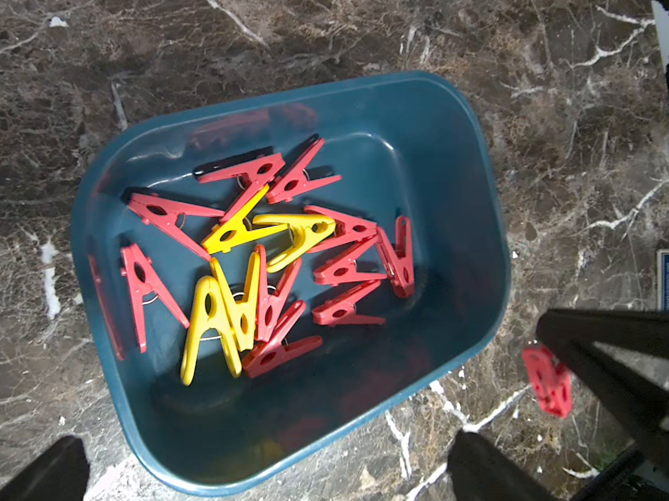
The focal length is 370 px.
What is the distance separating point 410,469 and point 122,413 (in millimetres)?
239

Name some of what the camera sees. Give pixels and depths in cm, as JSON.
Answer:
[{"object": "clothespins", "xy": [259, 261], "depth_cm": 23.1}]

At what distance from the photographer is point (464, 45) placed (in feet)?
1.155

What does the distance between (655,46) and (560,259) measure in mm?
301

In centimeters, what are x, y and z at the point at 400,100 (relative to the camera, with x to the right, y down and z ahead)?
(4.2, -9.5, 26.3)

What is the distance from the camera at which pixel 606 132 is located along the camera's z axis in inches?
18.17

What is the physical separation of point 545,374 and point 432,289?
0.287ft

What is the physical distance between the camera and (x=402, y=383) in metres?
0.226

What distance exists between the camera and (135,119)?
20.4 cm

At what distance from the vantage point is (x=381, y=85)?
22.3cm

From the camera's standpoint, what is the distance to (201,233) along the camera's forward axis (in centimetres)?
22.1

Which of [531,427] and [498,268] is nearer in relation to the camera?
[498,268]

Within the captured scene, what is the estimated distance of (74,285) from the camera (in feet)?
0.609

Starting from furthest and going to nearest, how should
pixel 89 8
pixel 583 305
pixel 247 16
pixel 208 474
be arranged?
pixel 583 305 → pixel 247 16 → pixel 89 8 → pixel 208 474

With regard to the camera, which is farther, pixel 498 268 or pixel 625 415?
pixel 498 268

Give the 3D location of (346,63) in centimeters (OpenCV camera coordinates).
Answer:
(0.7, -13.3, 28.6)

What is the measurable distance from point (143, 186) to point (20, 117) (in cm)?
7.1

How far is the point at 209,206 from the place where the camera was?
0.736ft
